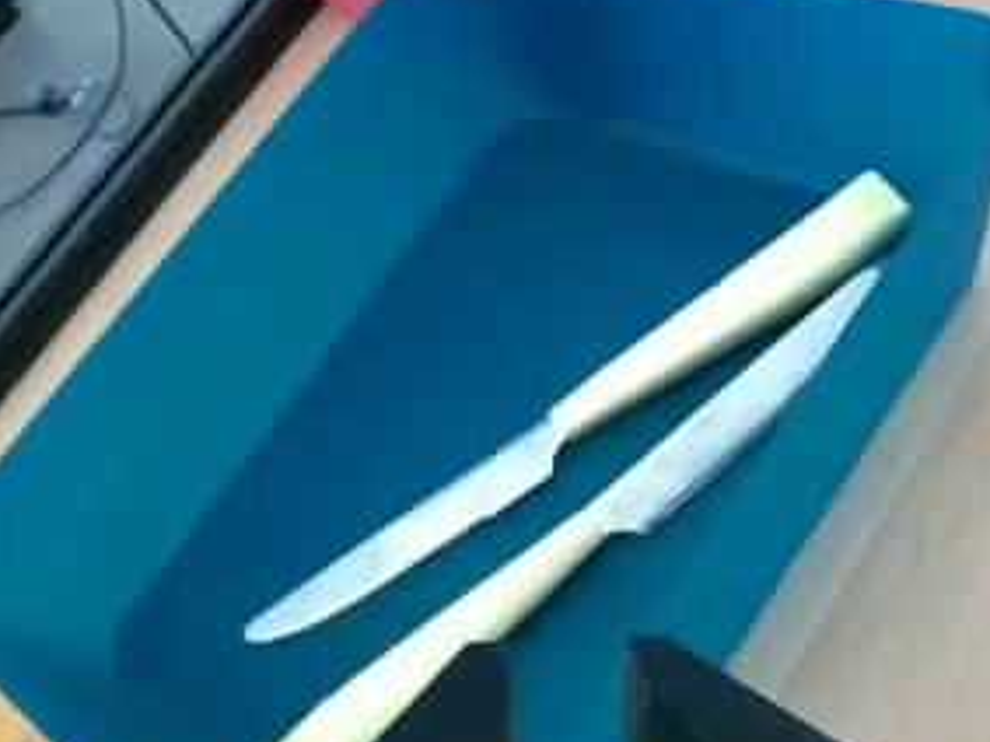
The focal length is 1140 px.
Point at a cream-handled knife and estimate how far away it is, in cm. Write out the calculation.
Position in the image: (841, 236)
Edges: (300, 631), (896, 195)
Span in the image = sqrt((896 - 300)^2 + (631 - 195)^2) = 738 px
Actual span: about 20.1 cm
Distance = focal length * actual span / span in the image = 1140 * 20.1 / 738 = 31.0 cm
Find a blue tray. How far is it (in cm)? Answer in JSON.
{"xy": [585, 113], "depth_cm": 36.8}
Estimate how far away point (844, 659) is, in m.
0.265
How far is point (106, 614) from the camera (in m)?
0.352
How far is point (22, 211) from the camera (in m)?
1.991
